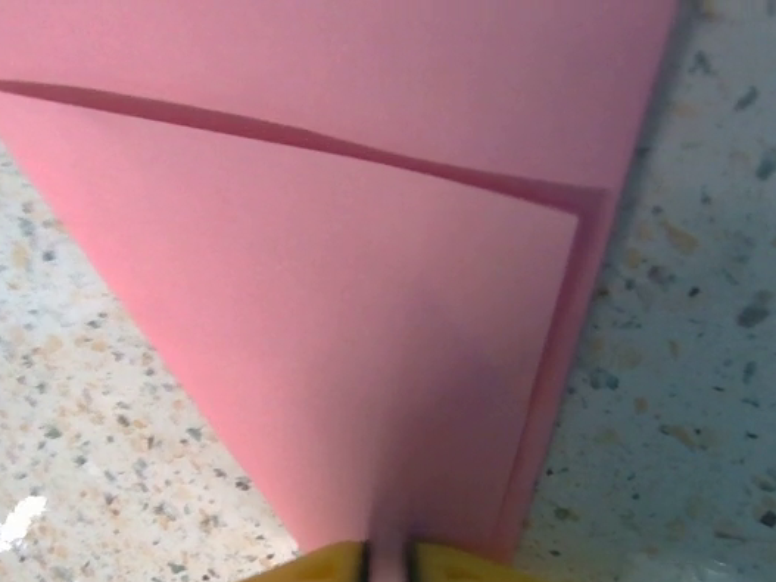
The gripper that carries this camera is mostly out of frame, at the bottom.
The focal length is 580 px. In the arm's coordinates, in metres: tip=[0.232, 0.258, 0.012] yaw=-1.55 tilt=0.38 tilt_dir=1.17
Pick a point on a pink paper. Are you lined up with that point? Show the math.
Pink paper: at (343, 202)
Spot straight below the gripper: (394, 561)
Error right in the image ≈ -0.007 m
Error up in the image ≈ 0.057 m
Image right, in the arm's axes = (cos(yaw), sin(yaw)) = (cos(-1.55), sin(-1.55)) = (0.021, -1.000)
Image up, in the arm's axes = (-sin(yaw), cos(yaw)) = (1.000, 0.021)
Move = error right × image right + error up × image up = -0.007 × (0.021, -1.000) + 0.057 × (1.000, 0.021) = (0.057, 0.008) m
Target = tip + move = (0.232, 0.258) + (0.057, 0.008) = (0.289, 0.266) m
Length of the move = √(0.057² + 0.008²) = 0.058 m
Lined up (within 0.02 m)? 0.058 ≥ 0.02, so no
